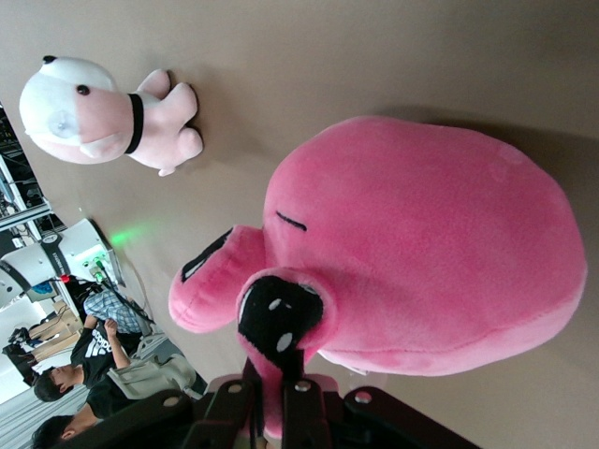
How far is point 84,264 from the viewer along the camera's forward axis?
1.071m

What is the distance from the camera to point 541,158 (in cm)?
22.0

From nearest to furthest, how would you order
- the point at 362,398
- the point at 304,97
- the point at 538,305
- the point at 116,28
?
1. the point at 362,398
2. the point at 538,305
3. the point at 304,97
4. the point at 116,28

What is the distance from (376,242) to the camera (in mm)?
169

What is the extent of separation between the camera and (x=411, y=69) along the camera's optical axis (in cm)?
25.3

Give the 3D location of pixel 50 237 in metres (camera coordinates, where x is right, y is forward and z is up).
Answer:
(-0.727, 1.036, -0.032)

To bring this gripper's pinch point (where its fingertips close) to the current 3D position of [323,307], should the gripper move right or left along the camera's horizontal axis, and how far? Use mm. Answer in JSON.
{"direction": "right", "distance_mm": 19}

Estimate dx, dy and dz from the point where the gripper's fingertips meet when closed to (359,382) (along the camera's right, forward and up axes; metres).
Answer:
(0.084, 0.289, -0.136)

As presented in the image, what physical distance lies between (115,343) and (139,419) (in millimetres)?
3173

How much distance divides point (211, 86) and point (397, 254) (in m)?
0.342

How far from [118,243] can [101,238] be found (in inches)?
3.86

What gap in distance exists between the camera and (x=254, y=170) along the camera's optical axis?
1.410ft

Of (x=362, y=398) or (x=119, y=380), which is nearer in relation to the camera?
(x=362, y=398)

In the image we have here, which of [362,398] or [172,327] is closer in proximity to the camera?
[362,398]

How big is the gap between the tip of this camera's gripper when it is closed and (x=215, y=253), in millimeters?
58

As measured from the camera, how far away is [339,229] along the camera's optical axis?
174 mm

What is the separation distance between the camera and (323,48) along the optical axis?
29.5cm

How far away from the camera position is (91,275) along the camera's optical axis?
3.618ft

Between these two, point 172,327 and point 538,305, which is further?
point 172,327

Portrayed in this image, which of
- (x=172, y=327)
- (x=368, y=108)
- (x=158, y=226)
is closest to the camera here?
(x=368, y=108)

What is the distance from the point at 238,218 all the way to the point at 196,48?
215mm

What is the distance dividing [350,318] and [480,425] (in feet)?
0.916

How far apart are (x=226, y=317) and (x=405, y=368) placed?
90 millimetres

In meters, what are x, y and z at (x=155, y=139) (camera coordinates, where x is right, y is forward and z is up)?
(-0.177, 0.438, 0.105)

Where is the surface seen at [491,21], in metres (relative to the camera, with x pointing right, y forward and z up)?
(0.111, 0.209, 0.120)

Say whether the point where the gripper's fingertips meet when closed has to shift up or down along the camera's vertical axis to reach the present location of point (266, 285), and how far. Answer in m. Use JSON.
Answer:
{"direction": "up", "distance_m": 0.038}

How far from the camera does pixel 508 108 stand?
0.221 meters
